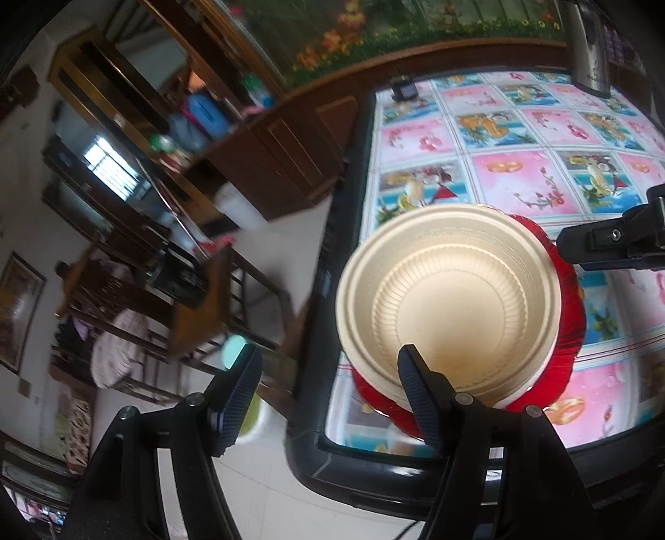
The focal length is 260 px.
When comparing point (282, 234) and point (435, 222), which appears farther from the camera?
point (282, 234)

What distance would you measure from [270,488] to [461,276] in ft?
3.739

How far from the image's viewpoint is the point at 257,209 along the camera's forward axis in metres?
1.758

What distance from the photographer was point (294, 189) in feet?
5.032

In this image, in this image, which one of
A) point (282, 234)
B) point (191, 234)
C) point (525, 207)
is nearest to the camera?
point (525, 207)

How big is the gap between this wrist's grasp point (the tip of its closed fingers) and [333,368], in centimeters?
12.2

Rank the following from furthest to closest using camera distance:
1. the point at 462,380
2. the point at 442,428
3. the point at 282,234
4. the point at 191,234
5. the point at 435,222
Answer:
the point at 191,234, the point at 282,234, the point at 435,222, the point at 462,380, the point at 442,428

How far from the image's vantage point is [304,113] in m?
1.205

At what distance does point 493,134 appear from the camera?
0.293 metres

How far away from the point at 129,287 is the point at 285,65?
134.1 cm

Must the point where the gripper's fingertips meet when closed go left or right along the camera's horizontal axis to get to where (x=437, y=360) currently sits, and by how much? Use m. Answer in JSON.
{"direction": "right", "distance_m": 0.069}

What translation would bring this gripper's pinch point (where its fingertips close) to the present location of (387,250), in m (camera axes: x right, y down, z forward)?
(0.040, -0.055, 0.040)

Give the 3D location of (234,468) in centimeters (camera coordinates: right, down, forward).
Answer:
(-45.4, 90.0, 91.6)

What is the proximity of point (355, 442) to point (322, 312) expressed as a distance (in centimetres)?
14.4

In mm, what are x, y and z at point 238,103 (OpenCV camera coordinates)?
(-531, -1035, 1166)

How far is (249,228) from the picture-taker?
1.922 meters

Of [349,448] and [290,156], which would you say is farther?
[290,156]

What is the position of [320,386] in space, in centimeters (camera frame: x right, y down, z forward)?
(-0.8, 10.5, 23.7)

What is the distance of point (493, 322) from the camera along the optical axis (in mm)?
138

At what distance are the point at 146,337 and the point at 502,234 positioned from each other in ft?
4.496

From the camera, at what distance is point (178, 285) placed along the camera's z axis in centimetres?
82.9

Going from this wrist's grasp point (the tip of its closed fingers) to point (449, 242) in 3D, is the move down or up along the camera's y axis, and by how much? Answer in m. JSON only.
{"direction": "up", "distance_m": 0.060}

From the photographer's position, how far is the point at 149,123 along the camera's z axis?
130.8 centimetres

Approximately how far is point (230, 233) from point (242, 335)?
149.2 centimetres

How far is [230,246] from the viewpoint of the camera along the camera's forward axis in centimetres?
101.1

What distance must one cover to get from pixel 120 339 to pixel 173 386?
2.103 feet
